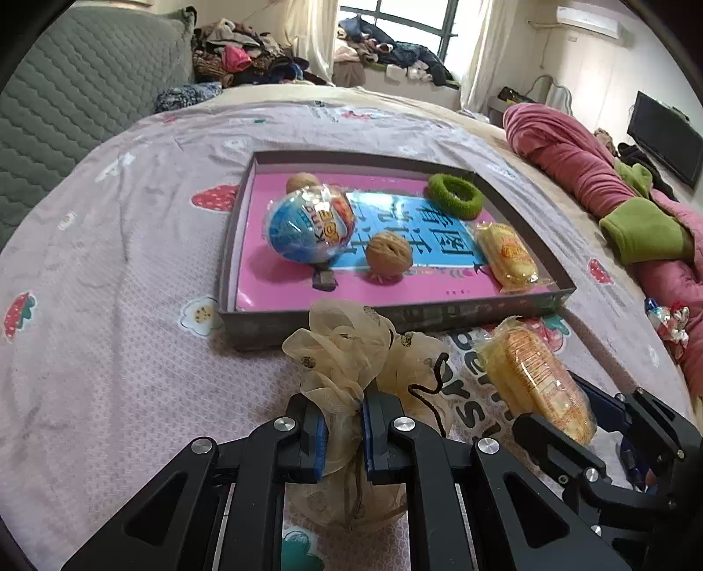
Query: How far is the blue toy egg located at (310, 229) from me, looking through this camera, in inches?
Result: I'd say 6.6 in.
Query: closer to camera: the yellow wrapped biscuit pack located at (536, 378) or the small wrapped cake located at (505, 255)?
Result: Going with the yellow wrapped biscuit pack.
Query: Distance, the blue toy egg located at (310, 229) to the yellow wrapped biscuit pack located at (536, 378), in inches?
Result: Roughly 6.1 in in a straight line.
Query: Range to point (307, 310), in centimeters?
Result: Depth: 13.8 cm.
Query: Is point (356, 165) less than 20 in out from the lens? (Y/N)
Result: Y
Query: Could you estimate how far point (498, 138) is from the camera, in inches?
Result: Roughly 33.6 in from the viewpoint.
